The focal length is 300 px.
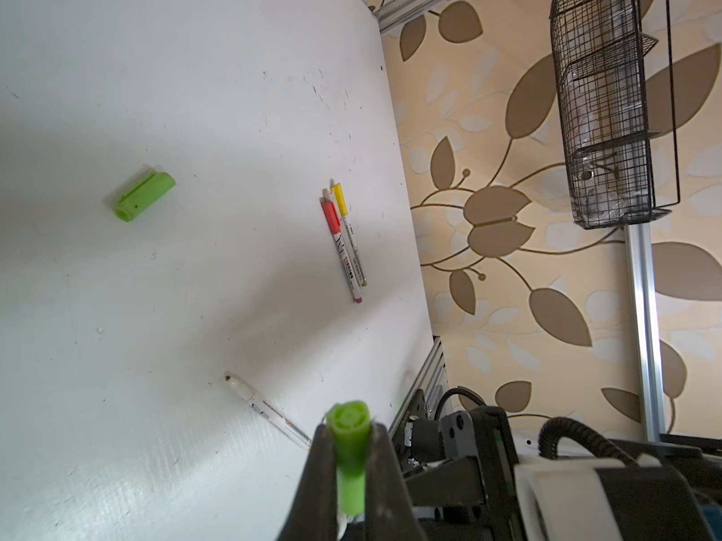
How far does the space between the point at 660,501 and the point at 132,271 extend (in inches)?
10.41

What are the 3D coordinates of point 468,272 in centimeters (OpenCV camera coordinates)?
(25.2, 0.6, 72.0)

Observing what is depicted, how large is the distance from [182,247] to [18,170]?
0.09m

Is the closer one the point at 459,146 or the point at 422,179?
the point at 459,146

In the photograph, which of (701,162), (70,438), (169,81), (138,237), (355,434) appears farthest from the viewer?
(701,162)

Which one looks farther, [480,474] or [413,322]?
[413,322]

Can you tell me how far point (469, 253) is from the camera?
0.71 metres

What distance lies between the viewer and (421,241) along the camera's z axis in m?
0.75

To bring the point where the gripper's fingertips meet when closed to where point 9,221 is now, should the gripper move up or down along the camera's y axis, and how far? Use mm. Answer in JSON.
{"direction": "up", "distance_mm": 73}

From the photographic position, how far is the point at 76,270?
0.531 ft

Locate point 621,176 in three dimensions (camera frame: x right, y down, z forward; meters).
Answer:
(0.435, -0.147, 0.518)

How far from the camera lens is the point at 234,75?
0.909 ft

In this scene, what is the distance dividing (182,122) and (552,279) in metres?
0.69

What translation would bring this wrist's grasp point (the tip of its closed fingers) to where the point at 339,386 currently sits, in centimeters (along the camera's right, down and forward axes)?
(-2.4, 8.2, 27.2)

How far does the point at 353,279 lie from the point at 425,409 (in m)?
0.33

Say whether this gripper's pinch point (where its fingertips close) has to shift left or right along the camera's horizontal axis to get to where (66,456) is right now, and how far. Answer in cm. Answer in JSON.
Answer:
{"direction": "left", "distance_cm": 14.9}

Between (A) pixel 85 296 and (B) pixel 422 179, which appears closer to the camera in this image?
(A) pixel 85 296

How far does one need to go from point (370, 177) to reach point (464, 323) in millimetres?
428

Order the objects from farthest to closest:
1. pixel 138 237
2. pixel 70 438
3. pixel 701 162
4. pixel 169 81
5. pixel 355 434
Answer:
1. pixel 701 162
2. pixel 169 81
3. pixel 138 237
4. pixel 70 438
5. pixel 355 434

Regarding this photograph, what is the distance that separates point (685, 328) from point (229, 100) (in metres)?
0.80

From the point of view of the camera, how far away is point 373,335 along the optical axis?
0.46m

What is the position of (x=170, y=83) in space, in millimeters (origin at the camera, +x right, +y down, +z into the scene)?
(-144, -132, 221)

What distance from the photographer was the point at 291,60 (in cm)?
35.8

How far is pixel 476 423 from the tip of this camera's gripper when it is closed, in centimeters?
12.1

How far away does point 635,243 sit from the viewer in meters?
0.55

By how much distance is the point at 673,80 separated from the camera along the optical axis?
0.50 m

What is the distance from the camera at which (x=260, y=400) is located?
26.0 centimetres
